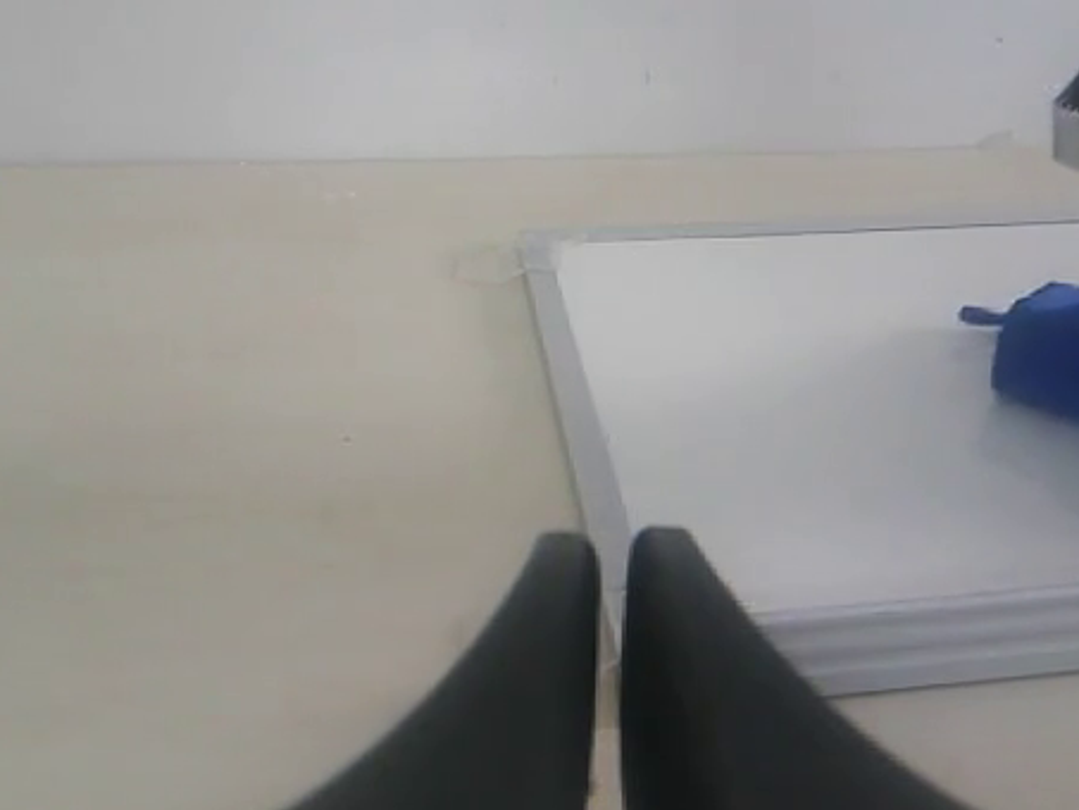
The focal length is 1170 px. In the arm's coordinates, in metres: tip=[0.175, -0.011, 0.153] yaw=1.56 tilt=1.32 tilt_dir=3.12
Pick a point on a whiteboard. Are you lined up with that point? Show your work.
Whiteboard: pixel (813, 434)
Spot straight below the gripper: below the image
Error right in the image ~ 0.081 m
Error up in the image ~ 0.270 m
Image right, in the arm's axes = (cos(yaw), sin(yaw)) = (cos(1.56), sin(1.56)) = (0.011, 1.000)
Image up, in the arm's axes = (-sin(yaw), cos(yaw)) = (-1.000, 0.011)
Move = error right * image right + error up * image up = 0.081 * (0.011, 1.000) + 0.270 * (-1.000, 0.011) = (-0.269, 0.084) m
New position = tip + move = (0.175, -0.011) + (-0.269, 0.084) = (-0.094, 0.073) m
Length of the move = sqrt((-0.269)**2 + 0.084**2) = 0.282 m
Lined up (within 0.02 m)? 0.282 >= 0.02, so no
